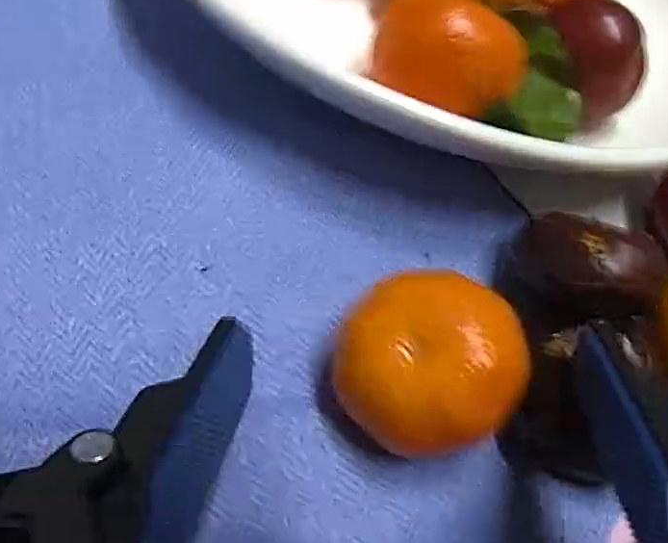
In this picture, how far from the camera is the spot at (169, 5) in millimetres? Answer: 171
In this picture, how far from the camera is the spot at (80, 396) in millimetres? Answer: 115
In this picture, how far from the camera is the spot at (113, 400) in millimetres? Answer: 117
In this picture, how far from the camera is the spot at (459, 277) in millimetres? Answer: 121
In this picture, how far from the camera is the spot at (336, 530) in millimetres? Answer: 115
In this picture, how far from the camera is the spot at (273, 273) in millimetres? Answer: 138
